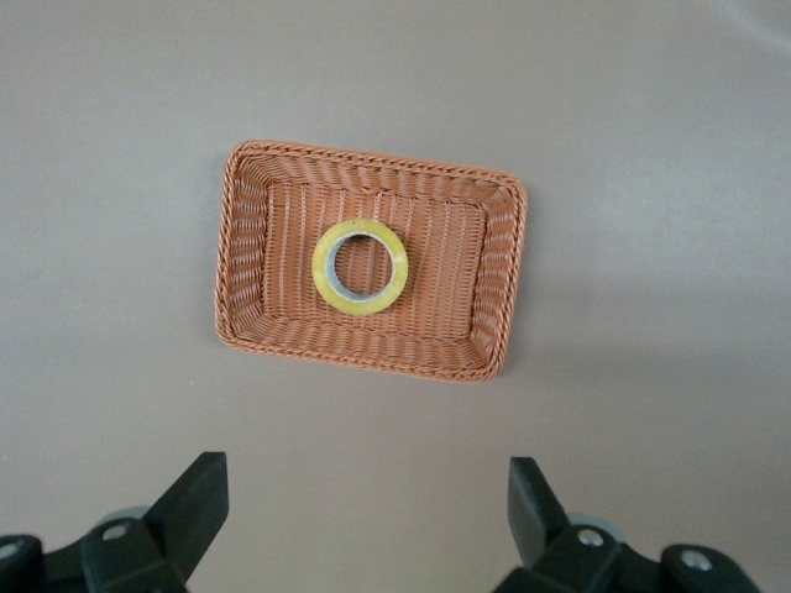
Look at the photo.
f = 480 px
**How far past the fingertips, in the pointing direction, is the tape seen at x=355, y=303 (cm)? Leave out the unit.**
41.7

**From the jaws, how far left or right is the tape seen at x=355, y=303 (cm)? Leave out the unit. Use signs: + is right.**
-4.3

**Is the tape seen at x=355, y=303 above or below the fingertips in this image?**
above

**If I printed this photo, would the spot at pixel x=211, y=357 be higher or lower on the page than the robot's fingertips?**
higher

